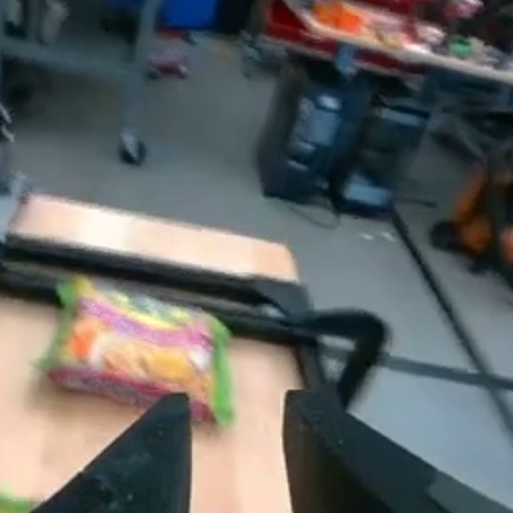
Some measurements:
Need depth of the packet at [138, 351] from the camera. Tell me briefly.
About 48.1 cm from the camera.
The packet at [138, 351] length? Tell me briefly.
About 14.1 cm, I think.
